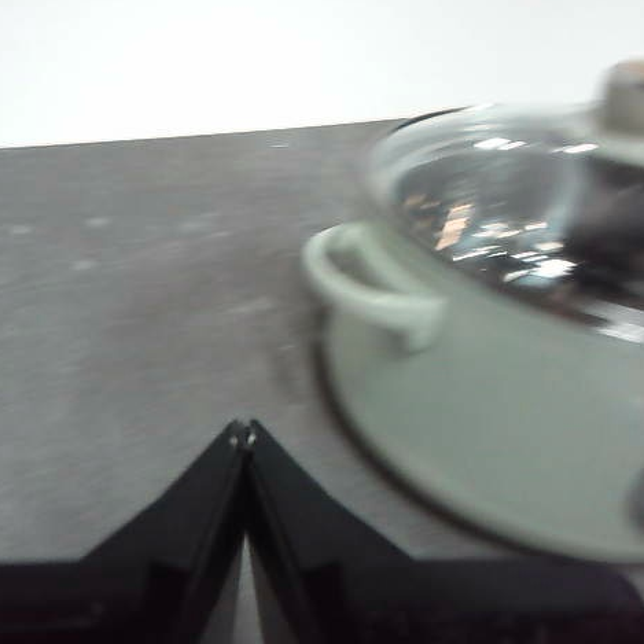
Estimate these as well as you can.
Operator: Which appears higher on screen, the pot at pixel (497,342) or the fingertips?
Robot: the pot at pixel (497,342)
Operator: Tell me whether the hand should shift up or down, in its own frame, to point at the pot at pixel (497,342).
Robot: down
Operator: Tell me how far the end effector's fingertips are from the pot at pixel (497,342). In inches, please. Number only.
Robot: 5.7
